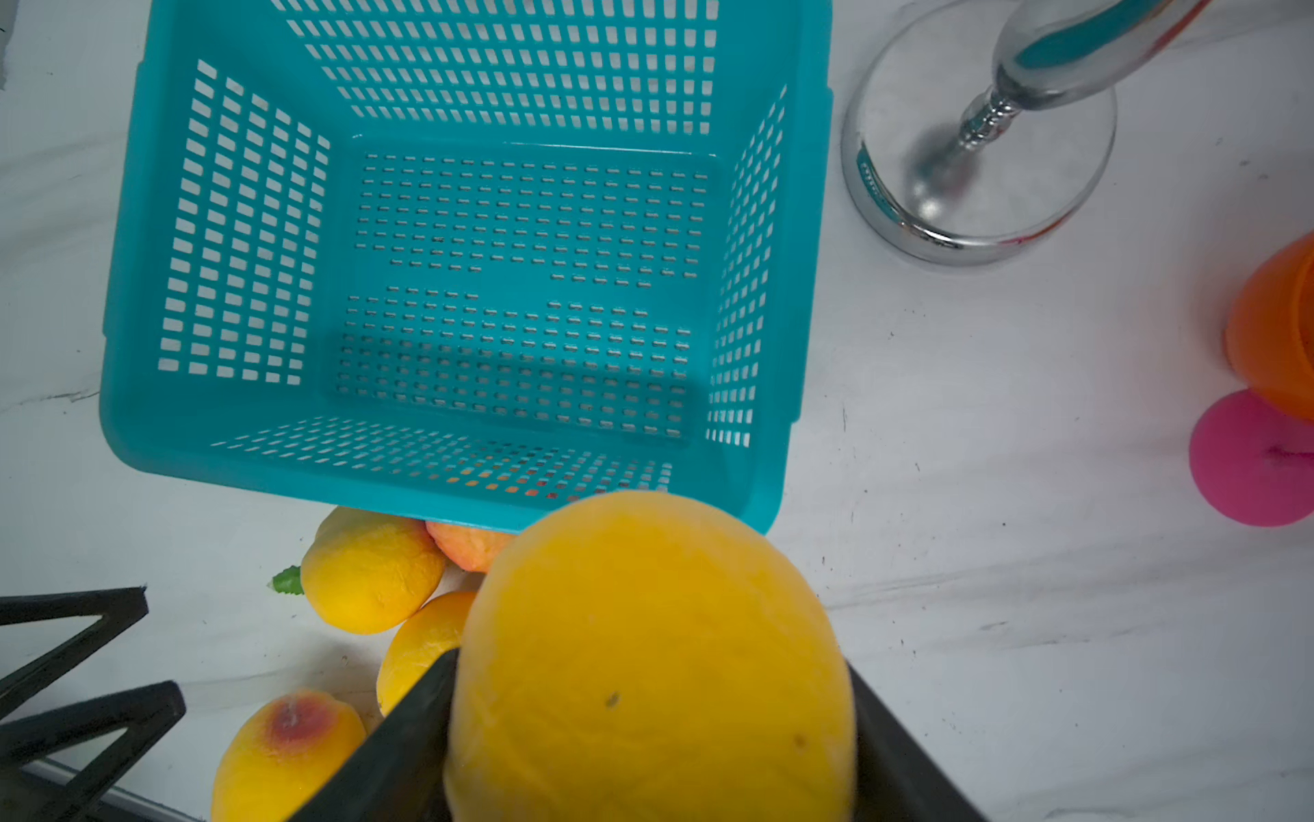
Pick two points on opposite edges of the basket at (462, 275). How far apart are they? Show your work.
Actual span ~ 35.9 cm
Opposite edges: (112, 265), (814, 265)
Apparent span = 814 - 112 = 702 px
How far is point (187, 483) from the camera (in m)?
0.349
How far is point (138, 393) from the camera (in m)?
0.245
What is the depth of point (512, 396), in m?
0.321
